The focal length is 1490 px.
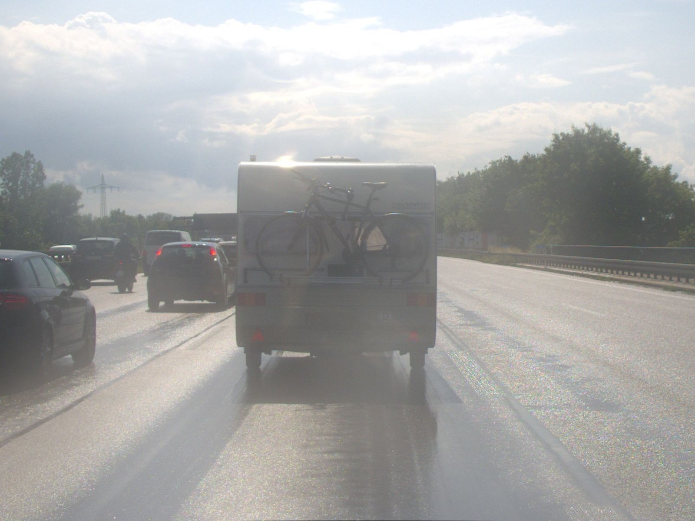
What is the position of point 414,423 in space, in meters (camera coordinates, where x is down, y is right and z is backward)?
(1.69, 0.70, -15.55)

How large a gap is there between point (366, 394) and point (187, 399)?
7.15 ft

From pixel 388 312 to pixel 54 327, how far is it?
11.5 ft

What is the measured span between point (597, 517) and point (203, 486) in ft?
8.11

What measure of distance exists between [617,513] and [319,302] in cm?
755

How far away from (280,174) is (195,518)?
7960mm

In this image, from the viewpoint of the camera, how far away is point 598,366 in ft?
57.9

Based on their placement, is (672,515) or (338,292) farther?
(338,292)

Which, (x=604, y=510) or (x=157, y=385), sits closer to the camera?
(x=604, y=510)

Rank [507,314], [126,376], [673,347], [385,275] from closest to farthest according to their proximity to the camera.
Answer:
[385,275]
[126,376]
[673,347]
[507,314]

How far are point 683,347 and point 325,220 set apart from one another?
742 centimetres

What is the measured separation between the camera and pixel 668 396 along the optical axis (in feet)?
47.4

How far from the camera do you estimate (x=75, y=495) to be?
888 centimetres

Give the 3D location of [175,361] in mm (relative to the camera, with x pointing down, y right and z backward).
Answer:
(1246, -2134, -18444)

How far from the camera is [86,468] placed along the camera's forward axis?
968 centimetres

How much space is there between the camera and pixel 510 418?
1263 centimetres

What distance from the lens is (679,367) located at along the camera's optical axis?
1770cm

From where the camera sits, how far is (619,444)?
11.2m

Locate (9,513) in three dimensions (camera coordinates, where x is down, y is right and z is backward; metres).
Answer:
(1.39, -1.87, -8.24)

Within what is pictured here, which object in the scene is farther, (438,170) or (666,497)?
(438,170)

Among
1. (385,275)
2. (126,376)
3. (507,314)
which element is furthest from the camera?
(507,314)

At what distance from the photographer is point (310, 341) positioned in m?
15.6

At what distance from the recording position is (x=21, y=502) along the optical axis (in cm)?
848
